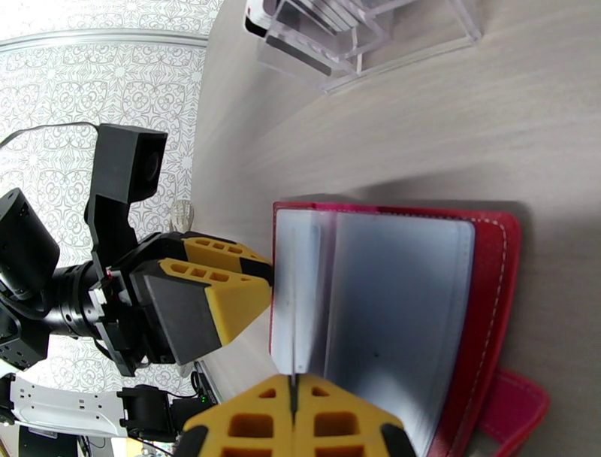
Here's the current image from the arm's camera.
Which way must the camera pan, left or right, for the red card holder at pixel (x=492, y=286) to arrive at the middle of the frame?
Right.

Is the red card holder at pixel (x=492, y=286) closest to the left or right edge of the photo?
Right.

